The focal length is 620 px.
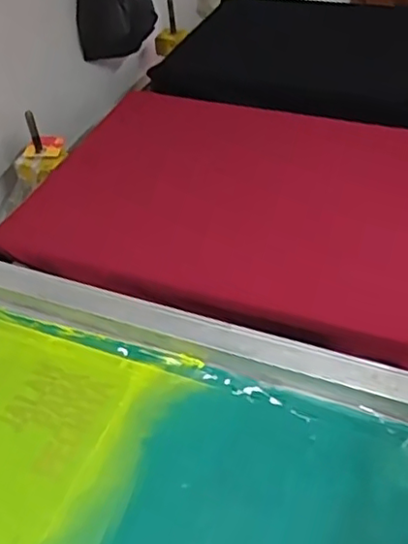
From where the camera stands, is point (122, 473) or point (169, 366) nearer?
point (122, 473)

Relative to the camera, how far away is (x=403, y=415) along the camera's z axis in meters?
0.565

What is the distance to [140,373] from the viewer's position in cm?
62.7

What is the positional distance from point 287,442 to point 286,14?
99.8 centimetres

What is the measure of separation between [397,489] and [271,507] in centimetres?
10.6

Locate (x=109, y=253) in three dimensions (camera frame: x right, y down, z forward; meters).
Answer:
(-0.114, -0.023, 0.741)

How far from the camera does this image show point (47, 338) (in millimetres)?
668

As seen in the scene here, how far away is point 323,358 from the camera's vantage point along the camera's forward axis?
1.953 ft

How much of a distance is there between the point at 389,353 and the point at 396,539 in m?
0.194

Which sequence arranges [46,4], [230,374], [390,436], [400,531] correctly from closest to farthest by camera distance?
[400,531], [390,436], [230,374], [46,4]

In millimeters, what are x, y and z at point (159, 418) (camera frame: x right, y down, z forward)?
(-41, 134, 583)

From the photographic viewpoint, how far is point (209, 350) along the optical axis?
62.0 cm

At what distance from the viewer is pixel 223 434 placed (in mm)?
565

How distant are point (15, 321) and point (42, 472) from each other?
0.626ft

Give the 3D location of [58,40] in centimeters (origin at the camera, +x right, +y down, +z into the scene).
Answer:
(-26.1, -41.6, 108.2)

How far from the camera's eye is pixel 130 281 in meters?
0.738

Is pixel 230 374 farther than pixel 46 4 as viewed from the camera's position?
No

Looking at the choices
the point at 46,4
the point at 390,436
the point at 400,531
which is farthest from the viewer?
the point at 46,4

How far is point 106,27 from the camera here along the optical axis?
3.691 ft

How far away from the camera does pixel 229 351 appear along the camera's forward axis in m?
0.611

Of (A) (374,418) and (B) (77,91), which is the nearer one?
(A) (374,418)

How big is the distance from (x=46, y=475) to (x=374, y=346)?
34.3 centimetres
